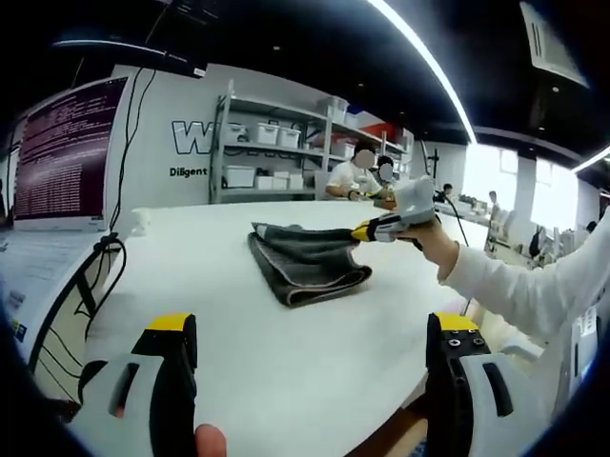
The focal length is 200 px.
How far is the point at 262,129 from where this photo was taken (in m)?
2.104

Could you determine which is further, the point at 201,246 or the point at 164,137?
the point at 164,137

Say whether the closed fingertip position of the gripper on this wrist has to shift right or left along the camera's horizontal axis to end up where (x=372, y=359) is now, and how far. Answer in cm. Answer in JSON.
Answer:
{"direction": "right", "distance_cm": 8.3}

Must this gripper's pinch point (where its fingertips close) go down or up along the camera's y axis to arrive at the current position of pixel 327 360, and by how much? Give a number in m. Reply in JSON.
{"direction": "down", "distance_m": 0.113}

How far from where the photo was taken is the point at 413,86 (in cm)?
267.0

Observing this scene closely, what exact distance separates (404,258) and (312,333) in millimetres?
418

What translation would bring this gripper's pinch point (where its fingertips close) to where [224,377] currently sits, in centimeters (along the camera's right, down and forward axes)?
(-9.1, 11.5, 3.8)

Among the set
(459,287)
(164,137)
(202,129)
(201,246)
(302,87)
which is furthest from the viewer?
(302,87)

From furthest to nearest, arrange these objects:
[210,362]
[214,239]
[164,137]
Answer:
1. [164,137]
2. [214,239]
3. [210,362]

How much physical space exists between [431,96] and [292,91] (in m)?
2.760

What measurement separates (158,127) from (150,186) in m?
0.779

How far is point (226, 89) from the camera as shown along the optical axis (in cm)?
220.0

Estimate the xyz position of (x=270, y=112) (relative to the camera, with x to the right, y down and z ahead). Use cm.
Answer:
(-55.6, -164.9, 252.0)

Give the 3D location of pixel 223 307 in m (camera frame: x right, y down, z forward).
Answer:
(-0.137, 0.127, 0.285)

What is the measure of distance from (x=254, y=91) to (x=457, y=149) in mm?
5938

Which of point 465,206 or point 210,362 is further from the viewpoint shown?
point 465,206

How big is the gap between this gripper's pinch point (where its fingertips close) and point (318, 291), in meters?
0.221

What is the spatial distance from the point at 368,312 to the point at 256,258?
0.921ft

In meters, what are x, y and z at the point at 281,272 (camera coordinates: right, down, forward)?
(-0.051, 0.084, 0.371)

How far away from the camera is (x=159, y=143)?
1889 mm

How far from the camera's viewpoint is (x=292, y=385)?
0.555 ft

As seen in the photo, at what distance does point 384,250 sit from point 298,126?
310.1 cm

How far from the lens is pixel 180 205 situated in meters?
2.319

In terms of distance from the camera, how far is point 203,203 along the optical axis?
8.269 ft

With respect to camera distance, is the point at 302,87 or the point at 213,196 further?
the point at 302,87

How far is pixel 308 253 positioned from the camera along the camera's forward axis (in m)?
0.447

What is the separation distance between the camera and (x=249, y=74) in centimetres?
230.5
